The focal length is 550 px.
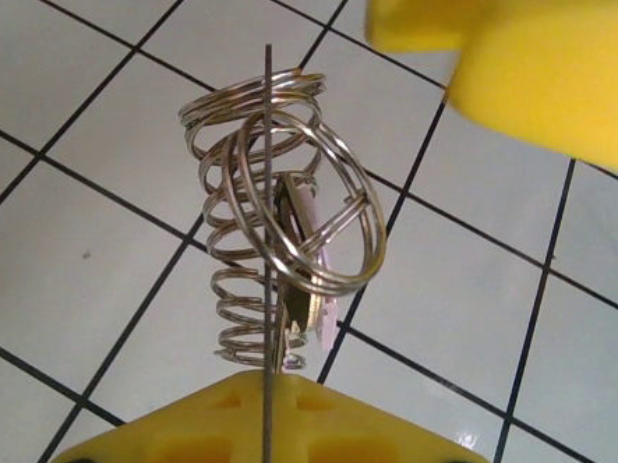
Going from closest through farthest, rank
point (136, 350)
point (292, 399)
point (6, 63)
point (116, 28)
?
point (292, 399) < point (136, 350) < point (6, 63) < point (116, 28)

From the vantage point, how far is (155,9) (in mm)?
370

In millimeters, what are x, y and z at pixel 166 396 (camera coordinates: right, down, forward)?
(-70, 81, 270)

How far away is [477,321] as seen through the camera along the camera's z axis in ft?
1.091

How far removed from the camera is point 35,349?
0.263m

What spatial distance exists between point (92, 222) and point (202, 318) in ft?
0.268

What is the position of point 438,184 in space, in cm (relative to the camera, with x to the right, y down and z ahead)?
(8.4, -3.1, 36.7)

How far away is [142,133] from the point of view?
0.327m

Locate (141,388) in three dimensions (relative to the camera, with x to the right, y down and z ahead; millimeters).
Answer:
(-82, 77, 269)

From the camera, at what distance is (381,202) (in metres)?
0.349

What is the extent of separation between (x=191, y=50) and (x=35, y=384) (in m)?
0.228

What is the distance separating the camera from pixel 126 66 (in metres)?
0.344

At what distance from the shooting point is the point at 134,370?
0.892ft

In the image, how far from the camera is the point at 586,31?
6.0 cm

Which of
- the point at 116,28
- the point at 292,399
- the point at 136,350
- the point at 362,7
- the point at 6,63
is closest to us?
the point at 292,399

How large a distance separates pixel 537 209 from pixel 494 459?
0.163 metres

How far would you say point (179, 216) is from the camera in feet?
1.022

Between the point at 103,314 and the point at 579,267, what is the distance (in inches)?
11.48

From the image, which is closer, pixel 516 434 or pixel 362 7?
pixel 516 434

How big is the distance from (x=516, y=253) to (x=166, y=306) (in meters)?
0.218

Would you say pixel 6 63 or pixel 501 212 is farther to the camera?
pixel 501 212

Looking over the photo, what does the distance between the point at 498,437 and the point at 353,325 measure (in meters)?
0.095
